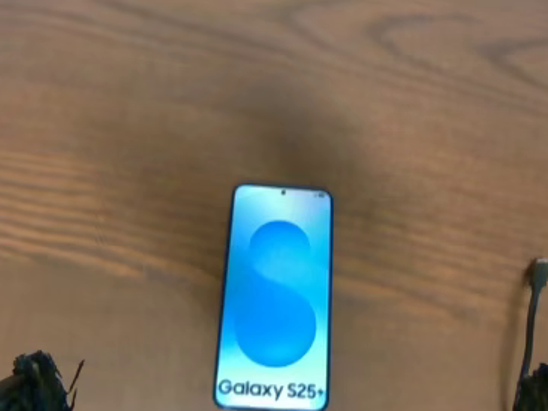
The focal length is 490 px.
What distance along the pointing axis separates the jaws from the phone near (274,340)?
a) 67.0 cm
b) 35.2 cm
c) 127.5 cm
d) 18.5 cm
d)

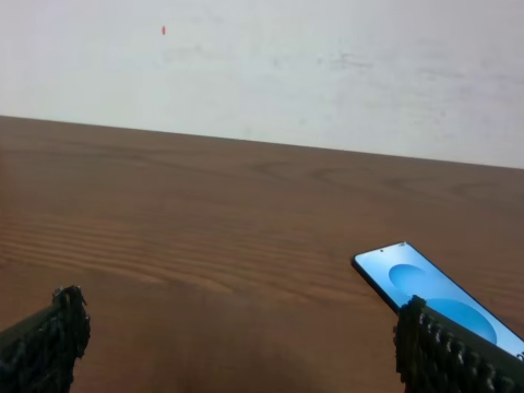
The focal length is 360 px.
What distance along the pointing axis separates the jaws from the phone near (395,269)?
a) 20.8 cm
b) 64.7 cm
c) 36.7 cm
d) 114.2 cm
a)

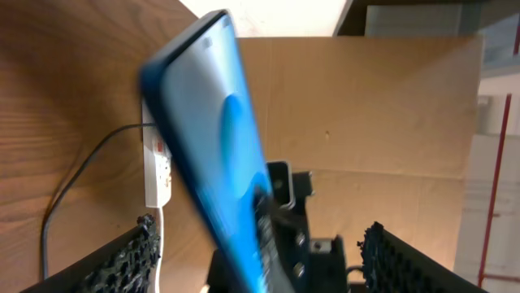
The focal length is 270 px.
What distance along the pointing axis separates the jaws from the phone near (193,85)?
0.8 cm.

